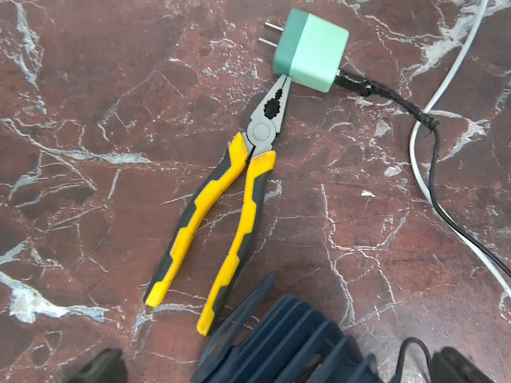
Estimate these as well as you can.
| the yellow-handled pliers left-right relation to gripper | left |
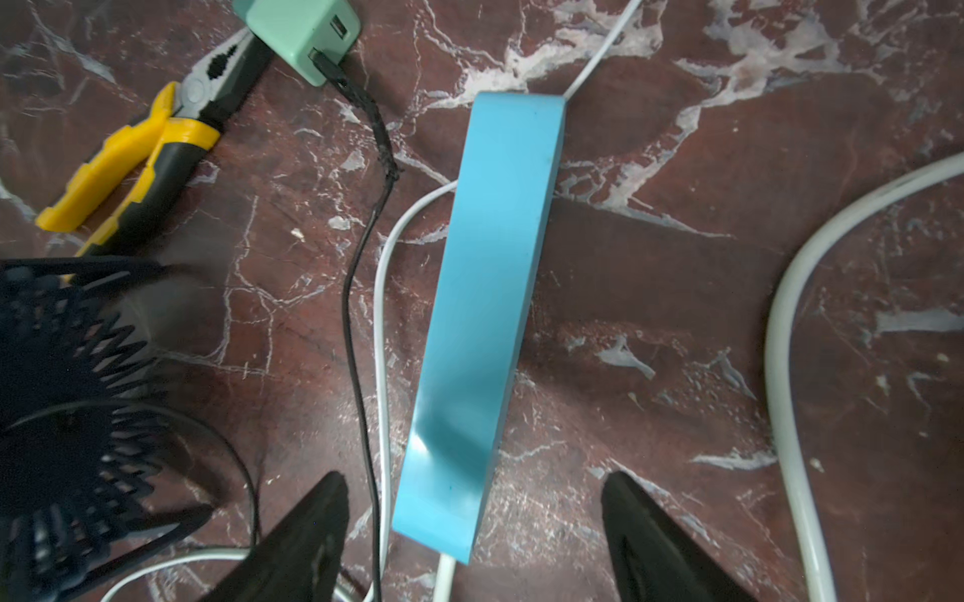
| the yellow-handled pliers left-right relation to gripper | left |
